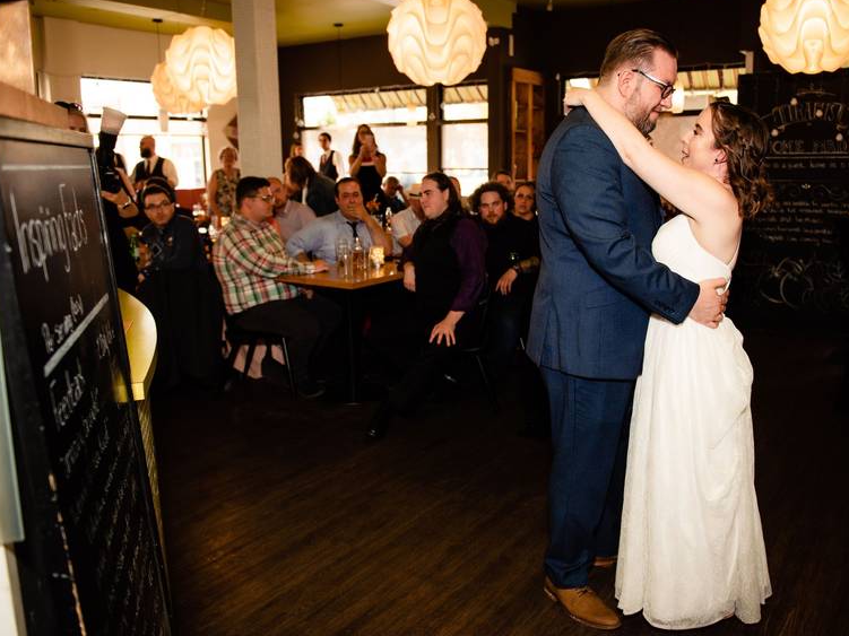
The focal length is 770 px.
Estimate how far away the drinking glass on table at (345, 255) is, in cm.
452.3
